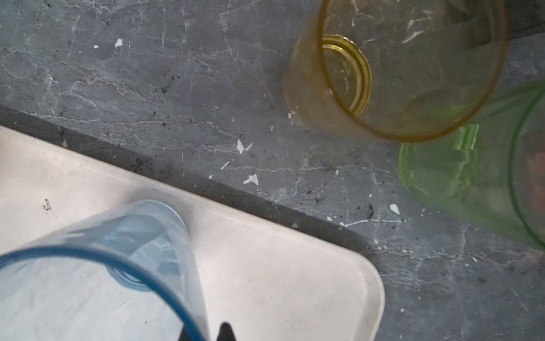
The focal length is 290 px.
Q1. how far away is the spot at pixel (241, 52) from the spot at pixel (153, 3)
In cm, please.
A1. 7.0 centimeters

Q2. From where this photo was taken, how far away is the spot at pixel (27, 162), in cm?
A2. 17.5 centimeters

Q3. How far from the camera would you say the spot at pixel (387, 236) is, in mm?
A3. 246 millimeters

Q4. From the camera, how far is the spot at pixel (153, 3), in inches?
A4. 7.6 inches

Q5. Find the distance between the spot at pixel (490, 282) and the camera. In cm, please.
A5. 26.9 centimeters

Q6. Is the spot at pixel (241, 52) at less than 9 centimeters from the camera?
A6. No

